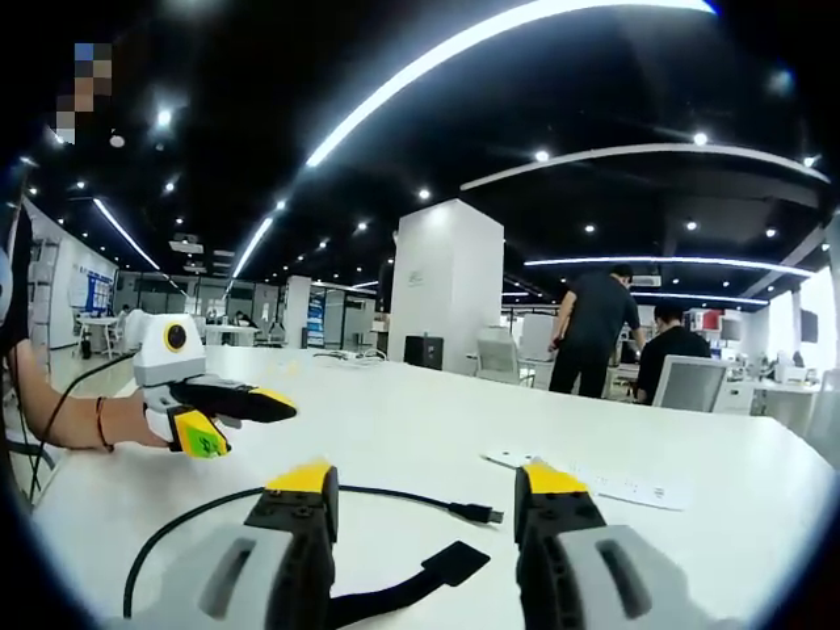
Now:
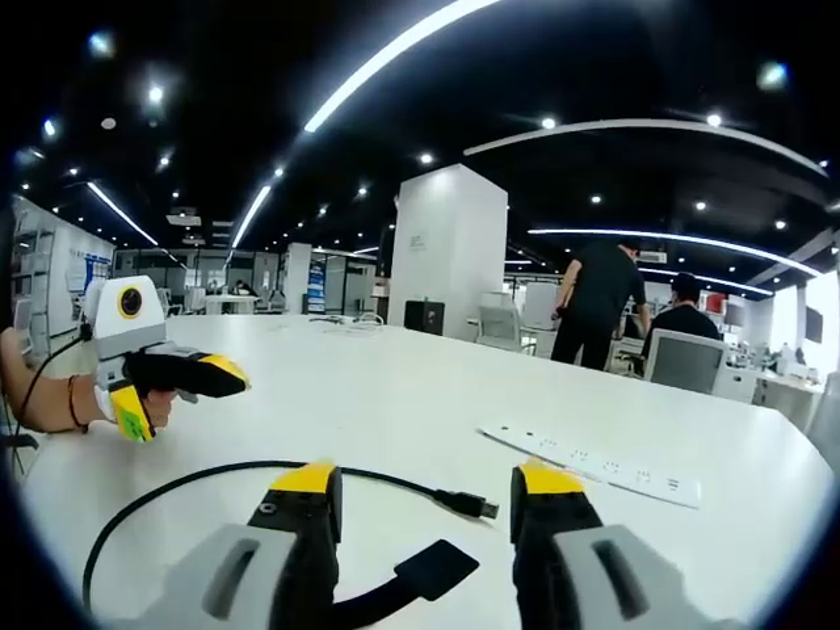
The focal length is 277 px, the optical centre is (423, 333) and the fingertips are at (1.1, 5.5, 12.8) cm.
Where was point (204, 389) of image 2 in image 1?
[253, 415]
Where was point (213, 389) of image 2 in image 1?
[263, 415]
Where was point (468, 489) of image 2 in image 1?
[476, 502]
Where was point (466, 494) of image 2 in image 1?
[475, 504]
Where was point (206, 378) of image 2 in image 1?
[256, 406]
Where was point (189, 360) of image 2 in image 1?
[237, 391]
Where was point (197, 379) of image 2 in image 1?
[246, 407]
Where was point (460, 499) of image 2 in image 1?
[470, 509]
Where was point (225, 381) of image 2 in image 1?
[276, 409]
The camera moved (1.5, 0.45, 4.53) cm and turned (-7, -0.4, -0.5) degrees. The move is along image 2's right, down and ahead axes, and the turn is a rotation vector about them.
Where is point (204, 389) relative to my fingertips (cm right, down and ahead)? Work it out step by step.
In image 1: (253, 415)
Lens distortion: too large to triangulate
Depth by eye ≈ 15.0 cm
Right of the camera ≈ -15.7 cm
Down from the camera ≈ 4.0 cm
From the fingertips = (right, down, depth) - fingertips = (-15.7, 4.0, 15.0) - (1.1, 5.5, 12.8) = (-16.8, -1.5, 2.2) cm
Is that point where the fingertips would close? no
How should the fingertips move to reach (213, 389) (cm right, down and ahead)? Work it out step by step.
In image 1: (263, 415)
Lens distortion: too large to triangulate
Depth by eye ≈ 14.9 cm
Right of the camera ≈ -14.6 cm
Down from the camera ≈ 3.9 cm
From the fingertips = (right, down, depth) - fingertips = (-14.6, 3.9, 14.9) - (1.1, 5.5, 12.8) = (-15.7, -1.6, 2.1) cm
Is that point where the fingertips would close? no
